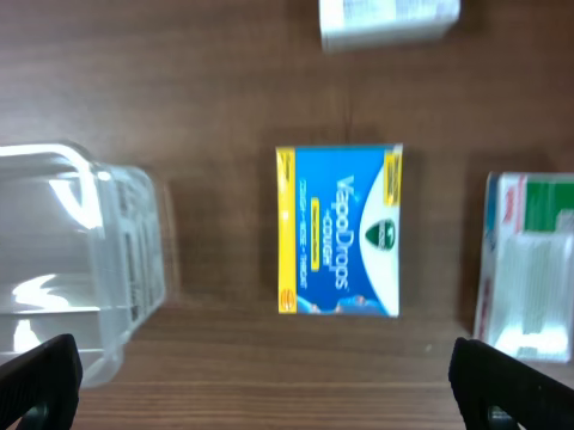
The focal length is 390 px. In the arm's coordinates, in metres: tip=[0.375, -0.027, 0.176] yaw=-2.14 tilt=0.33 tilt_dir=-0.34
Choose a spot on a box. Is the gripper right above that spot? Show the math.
Box: pixel (339, 180)
Going straight down, the gripper lands at: (295, 241)
Offset right in the picture ≈ 0.028 m
Offset up in the picture ≈ 0.040 m
Picture right, in the arm's axes = (cos(yaw), sin(yaw)) = (cos(-2.14), sin(-2.14)) = (-0.539, -0.842)
Picture up, in the arm's axes = (-sin(yaw), cos(yaw)) = (0.842, -0.539)
Move = offset right × picture right + offset up × picture up = 0.028 × (-0.539, -0.842) + 0.040 × (0.842, -0.539) = (0.019, -0.045) m
Target = tip + move = (0.375, -0.027) + (0.019, -0.045) = (0.394, -0.072) m
Length of the move = √(0.019² + (-0.045)²) = 0.049 m
Lined up (within 0.02 m)? 0.049 ≥ 0.02, so no
